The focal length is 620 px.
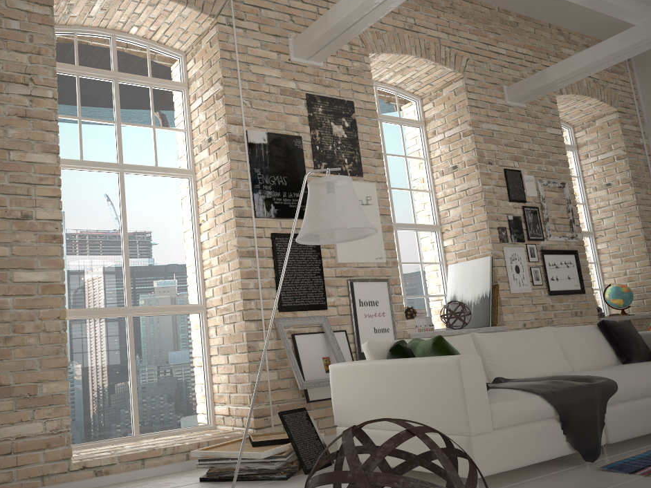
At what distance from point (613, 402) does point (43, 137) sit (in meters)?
4.11

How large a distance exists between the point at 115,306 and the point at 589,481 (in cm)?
355

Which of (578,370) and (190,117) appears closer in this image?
(578,370)

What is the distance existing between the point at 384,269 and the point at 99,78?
125 inches

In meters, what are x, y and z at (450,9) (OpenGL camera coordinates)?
(1.44, 2.74, -7.51)

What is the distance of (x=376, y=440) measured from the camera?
3705 mm

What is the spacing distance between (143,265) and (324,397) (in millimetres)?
1901

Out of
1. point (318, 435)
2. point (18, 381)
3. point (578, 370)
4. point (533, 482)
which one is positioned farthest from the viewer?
point (578, 370)

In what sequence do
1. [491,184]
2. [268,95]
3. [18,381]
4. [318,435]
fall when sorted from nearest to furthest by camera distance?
[18,381]
[318,435]
[268,95]
[491,184]

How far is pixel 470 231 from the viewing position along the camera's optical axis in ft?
23.9

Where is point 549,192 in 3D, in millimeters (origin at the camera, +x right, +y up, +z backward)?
(2672, 622, -7937)

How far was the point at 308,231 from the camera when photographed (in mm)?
3309

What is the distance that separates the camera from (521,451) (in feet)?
11.1

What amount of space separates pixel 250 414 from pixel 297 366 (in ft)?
5.78

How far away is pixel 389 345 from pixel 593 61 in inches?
179

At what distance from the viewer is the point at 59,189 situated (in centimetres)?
421

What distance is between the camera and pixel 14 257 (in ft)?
12.9

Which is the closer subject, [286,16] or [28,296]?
[28,296]

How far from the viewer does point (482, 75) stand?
300 inches

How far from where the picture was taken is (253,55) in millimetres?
5566

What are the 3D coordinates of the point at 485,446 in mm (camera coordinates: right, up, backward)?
(789, -1014, -3236)

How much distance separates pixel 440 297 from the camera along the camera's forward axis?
743 centimetres

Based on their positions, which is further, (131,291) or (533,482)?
(131,291)
